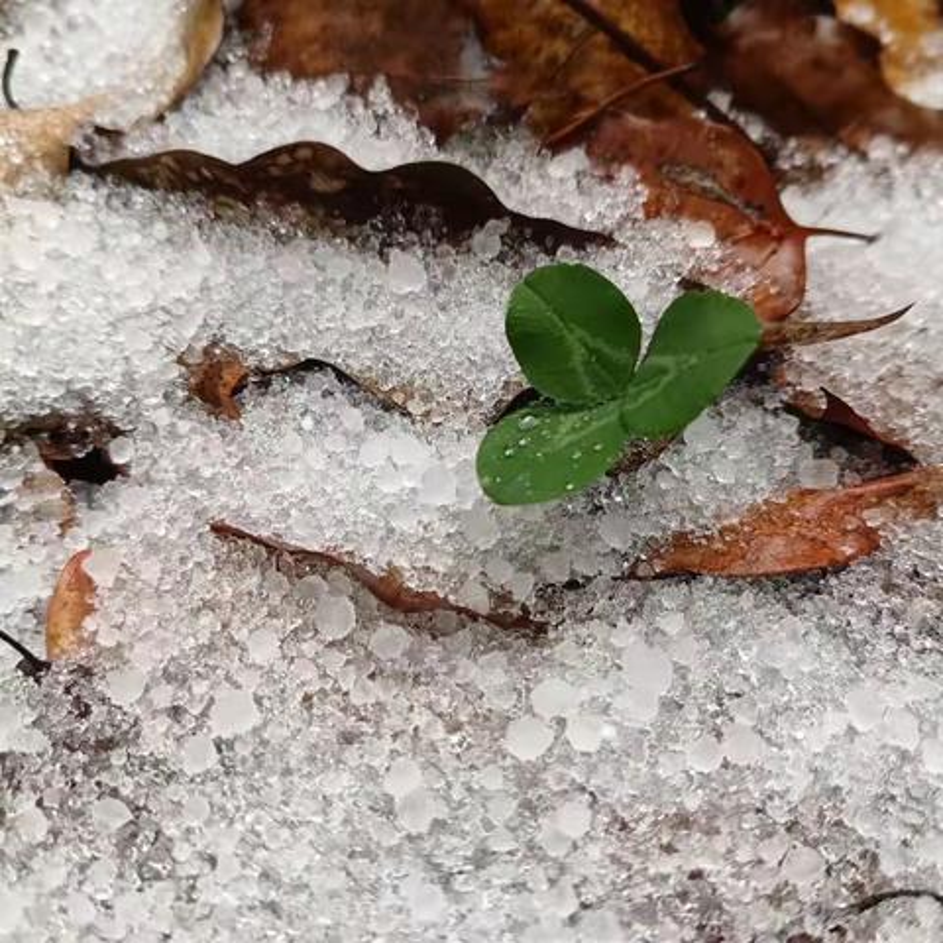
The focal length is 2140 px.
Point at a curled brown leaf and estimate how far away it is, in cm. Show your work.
Location: (69, 611)
Opposite edges: (57, 661), (81, 551)
Size in the image = √((81 - 57)² + (661 - 551)²) = 113 px
Real size ≈ 1.6 cm
Depth = focal length × real size / size in the image = 2140 × 1.6 / 113 = 30.3 cm
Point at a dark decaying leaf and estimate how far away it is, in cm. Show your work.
Location: (344, 189)
Opposite edges: (73, 154), (608, 236)
Size in the image = √((608 - 73)² + (236 - 154)²) = 541 px
Real size ≈ 7.8 cm
Depth = focal length × real size / size in the image = 2140 × 7.8 / 541 = 30.9 cm
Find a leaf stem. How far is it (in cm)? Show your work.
Location: (839, 234)
Opposite edges: (802, 228), (879, 238)
Size in the image = √((879 - 802)² + (238 - 228)²) = 78 px
Real size ≈ 1.1 cm
Depth = focal length × real size / size in the image = 2140 × 1.1 / 78 = 30.2 cm
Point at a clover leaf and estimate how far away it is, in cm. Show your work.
Location: (604, 380)
Opposite edges: (478, 460), (729, 297)
Size in the image = √((729 - 478)² + (460 - 297)²) = 299 px
Real size ≈ 4.1 cm
Depth = focal length × real size / size in the image = 2140 × 4.1 / 299 = 29.3 cm
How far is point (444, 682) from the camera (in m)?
0.299
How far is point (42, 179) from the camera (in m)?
0.313
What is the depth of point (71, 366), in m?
0.309
